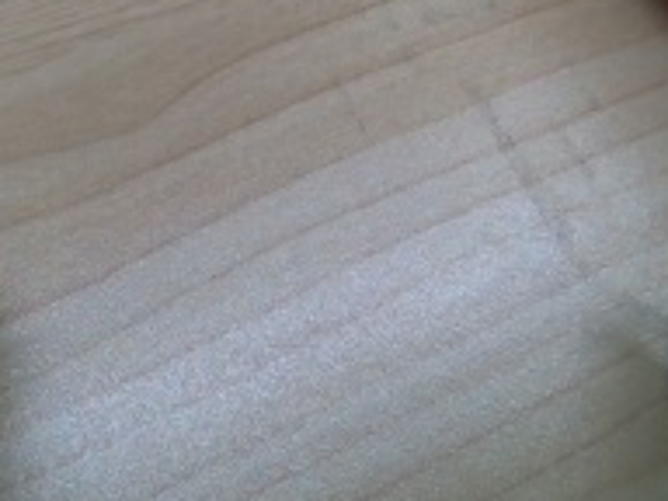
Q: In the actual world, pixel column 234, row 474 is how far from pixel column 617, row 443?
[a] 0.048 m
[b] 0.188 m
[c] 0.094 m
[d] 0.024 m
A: a
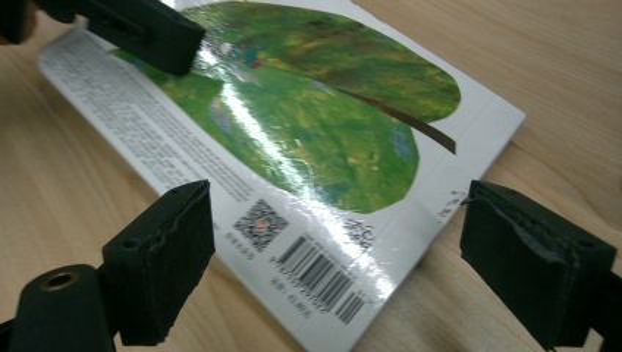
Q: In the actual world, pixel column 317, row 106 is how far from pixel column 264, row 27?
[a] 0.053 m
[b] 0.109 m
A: a
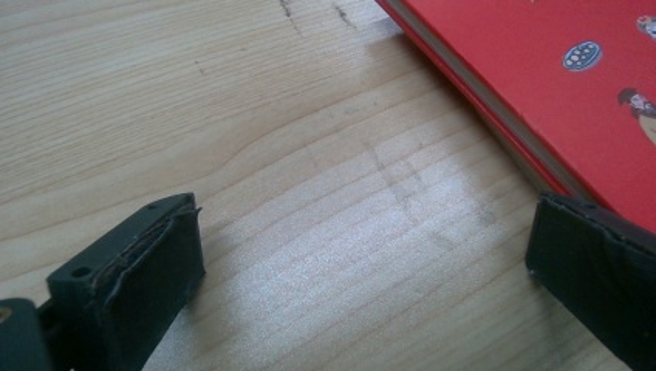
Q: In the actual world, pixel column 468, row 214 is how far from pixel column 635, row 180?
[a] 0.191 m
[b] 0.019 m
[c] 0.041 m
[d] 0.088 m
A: c
